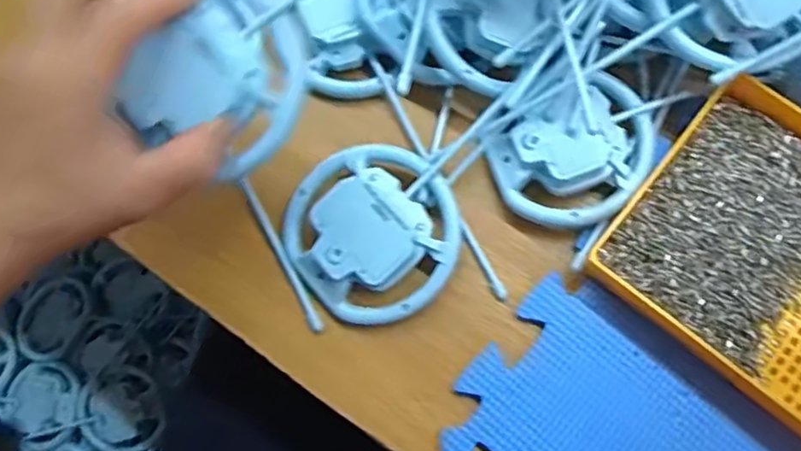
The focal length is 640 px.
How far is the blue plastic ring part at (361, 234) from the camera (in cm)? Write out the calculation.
Opposite edges: (281, 234), (464, 235)
Actual span ≈ 10.6 cm
Span in the image = √((464 - 281)² + (235 - 234)²) = 183 px
Distance from the camera = focal length × actual span / span in the image = 640 × 10.6 / 183 = 37.1 cm
